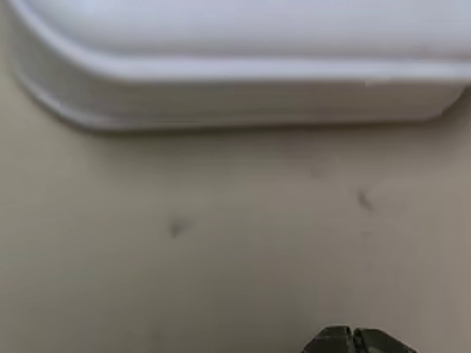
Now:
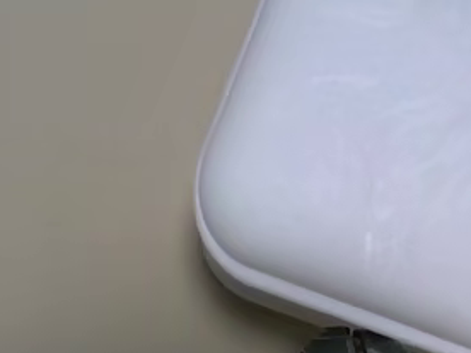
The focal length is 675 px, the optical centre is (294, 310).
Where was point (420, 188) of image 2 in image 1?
out of view
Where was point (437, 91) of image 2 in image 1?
out of view
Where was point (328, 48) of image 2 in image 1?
out of view
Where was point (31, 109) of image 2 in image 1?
out of view
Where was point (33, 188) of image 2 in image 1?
out of view
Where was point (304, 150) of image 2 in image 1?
out of view
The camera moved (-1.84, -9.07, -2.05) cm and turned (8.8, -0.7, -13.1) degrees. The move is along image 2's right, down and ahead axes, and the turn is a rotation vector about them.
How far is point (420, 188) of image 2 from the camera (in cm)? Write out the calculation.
Match in image 1: out of view, so can't triangulate
Depth ≈ 11.6 cm
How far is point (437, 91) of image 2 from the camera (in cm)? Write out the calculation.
Match in image 1: out of view, so can't triangulate
Depth ≈ 11.8 cm
